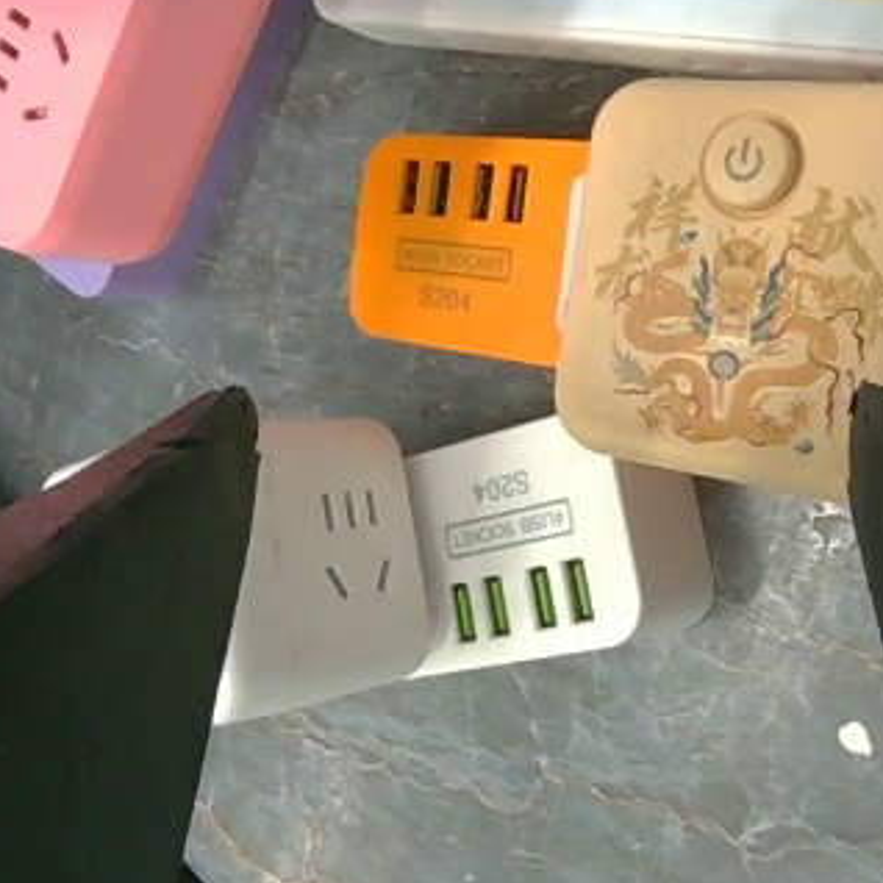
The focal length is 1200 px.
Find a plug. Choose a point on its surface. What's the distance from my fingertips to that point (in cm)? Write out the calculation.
Where the fingertips would meet: pixel (554, 415), depth ≈ 14.9 cm
Plug: pixel (565, 548), depth ≈ 24.8 cm
Ahead = object depth − fingertip depth = 24.8 − 14.9 = 9.9 cm
Right of the fingertips ≈ 0.1 cm
Down from the fingertips ≈ 3.9 cm
Distance = √(ahead² + right² + down²) = √(9.9² + 0.1² + 3.9²) = 10.6 cm
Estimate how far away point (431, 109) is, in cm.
32.1
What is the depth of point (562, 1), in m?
0.262
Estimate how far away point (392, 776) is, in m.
0.309
